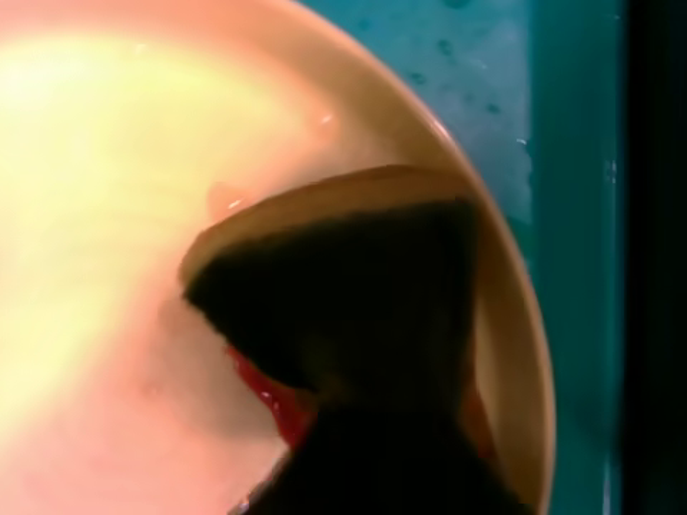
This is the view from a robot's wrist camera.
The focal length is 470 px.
Quick one: depth of pixel (216, 282) in millimetres? Answer in a sentence.

It's 104 millimetres away.

What is the distance between the camera and the plate @ (57, 215) in millimetres? Tell me briefly.

Somewhere near 110 millimetres.

Measure the dark sponge @ (344, 292) to the plate @ (57, 215), straight line. (Unit: millimetres) Answer in a sentence.

It comes to 68 millimetres.

Please report the distance between the lens and pixel (673, 276). (Unit: millimetres) Answer in a sentence.

That's 97 millimetres.

Who's farther from the camera here, pixel (10, 482) or pixel (597, 53)? Answer in a sentence.

Pixel (10, 482) is deeper.

Compute the depth of pixel (152, 281) in camera coordinates. (Unit: millimetres) Answer in a sentence.

The depth is 110 millimetres.

